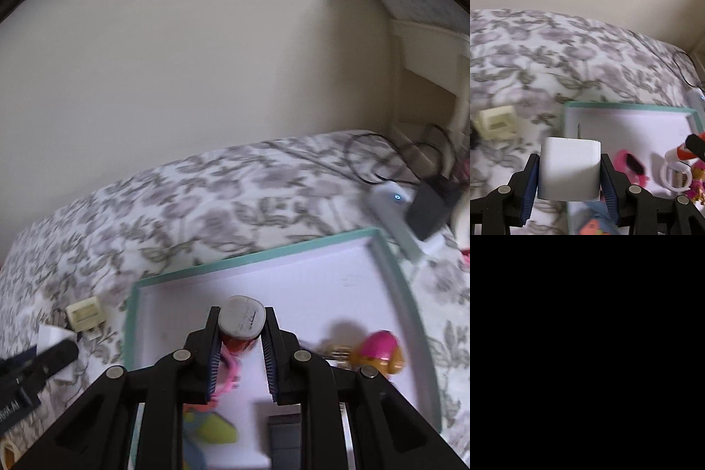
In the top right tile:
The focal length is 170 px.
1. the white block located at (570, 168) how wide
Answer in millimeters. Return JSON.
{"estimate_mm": 41}
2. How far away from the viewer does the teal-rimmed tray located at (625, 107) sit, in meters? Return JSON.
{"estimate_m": 0.255}
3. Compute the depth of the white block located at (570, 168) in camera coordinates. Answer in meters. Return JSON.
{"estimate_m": 0.105}
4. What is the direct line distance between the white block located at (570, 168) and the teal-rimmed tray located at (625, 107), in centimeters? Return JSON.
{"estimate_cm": 18.2}
